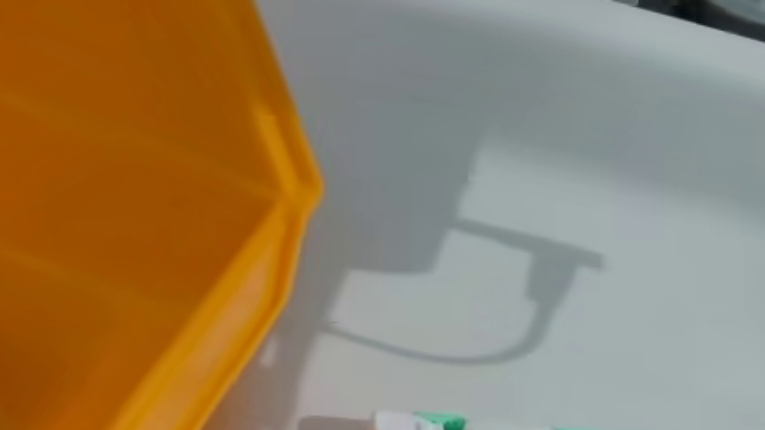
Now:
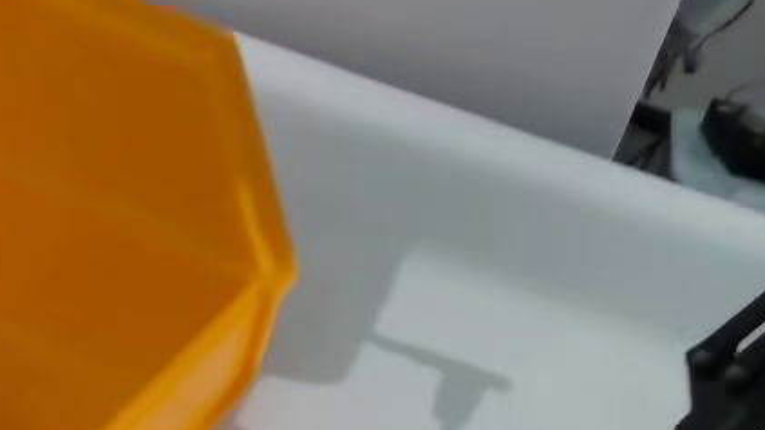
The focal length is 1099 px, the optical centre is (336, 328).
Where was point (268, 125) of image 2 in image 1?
out of view
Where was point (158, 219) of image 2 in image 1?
[173, 134]
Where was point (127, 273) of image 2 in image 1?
[146, 193]
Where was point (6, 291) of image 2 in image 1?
[21, 216]
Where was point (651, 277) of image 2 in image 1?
[691, 132]
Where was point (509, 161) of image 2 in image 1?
[533, 13]
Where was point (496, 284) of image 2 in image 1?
[529, 156]
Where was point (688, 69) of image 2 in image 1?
out of view
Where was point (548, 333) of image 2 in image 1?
[587, 206]
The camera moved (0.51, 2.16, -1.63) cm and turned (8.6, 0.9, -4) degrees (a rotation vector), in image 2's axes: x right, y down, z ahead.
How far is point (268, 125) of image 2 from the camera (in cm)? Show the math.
Match in image 1: out of view, so can't triangulate
Depth by eye ~ 53.9 cm
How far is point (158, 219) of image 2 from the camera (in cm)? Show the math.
Match in image 1: (173, 134)
Lens distortion: small
With the camera's turn undone = (173, 134) rotated by (-8.6, -0.9, 4) degrees = (166, 289)
Disparity in y = 289 - 219 = 70 px
Pixels from centre = 289 - 328 = -39 px
Depth = (focal length * move down - pixels from centre * move ahead) / disparity = (1099 * 2.16 - (-39) * (-1.63)) / 70 = (2373.84 - 63.57) / 70 = 2310.27 / 70 = 33.0 cm
